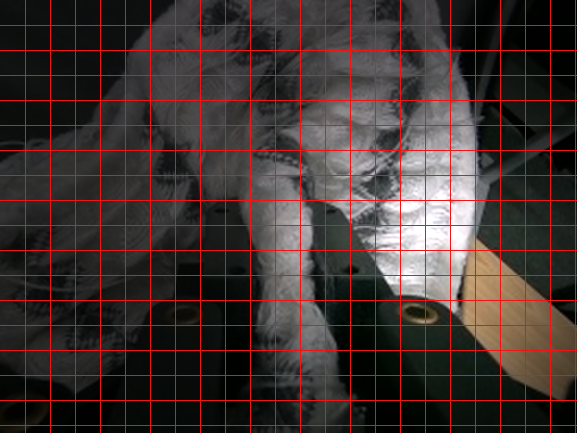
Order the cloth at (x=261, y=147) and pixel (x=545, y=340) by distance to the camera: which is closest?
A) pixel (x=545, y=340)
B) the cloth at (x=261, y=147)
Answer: B
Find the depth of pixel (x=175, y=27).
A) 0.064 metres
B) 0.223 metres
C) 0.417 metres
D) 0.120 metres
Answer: D
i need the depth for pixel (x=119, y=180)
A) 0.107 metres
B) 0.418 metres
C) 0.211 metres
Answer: A
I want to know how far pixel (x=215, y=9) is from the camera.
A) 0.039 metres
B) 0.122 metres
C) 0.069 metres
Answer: B
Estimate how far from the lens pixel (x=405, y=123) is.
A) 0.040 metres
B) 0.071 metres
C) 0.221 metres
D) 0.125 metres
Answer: D
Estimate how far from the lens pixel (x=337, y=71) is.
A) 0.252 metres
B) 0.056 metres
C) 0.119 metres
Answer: C
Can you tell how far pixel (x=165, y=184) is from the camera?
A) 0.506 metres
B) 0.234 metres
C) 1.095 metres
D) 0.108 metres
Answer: D
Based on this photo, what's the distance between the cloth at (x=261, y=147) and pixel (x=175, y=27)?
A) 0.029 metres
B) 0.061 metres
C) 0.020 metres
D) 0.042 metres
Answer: D
